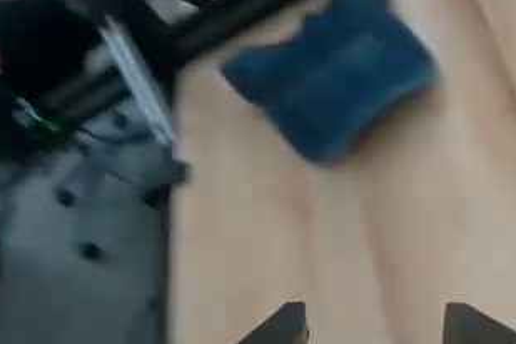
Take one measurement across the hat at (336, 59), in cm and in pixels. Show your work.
Physical span ≈ 14.5 cm
Edges: (274, 122), (390, 6)
Span in pixels = √((390 − 274)² + (122 − 6)²) = 164 px
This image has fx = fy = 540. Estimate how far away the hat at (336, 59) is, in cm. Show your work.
Depth = focal length × physical span ÷ span in pixels = 540 × 14.5 ÷ 164 = 47.7 cm
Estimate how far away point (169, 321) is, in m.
0.481
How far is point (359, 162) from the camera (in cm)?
45.4
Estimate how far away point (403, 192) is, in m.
0.419
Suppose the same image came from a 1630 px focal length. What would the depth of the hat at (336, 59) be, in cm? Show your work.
Depth = focal length × physical span ÷ span in pixels = 1630 × 14.5 ÷ 164 = 144.1 cm
